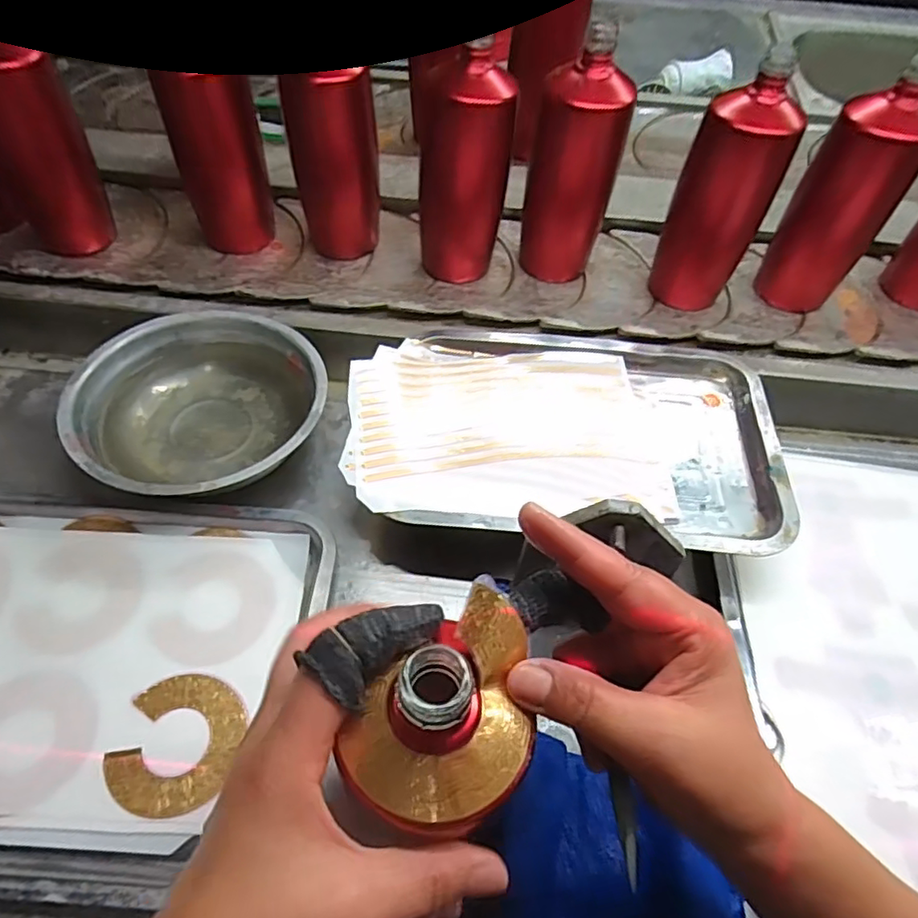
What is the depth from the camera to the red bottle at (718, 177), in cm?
53.5
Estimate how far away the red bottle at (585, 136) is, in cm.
54.5
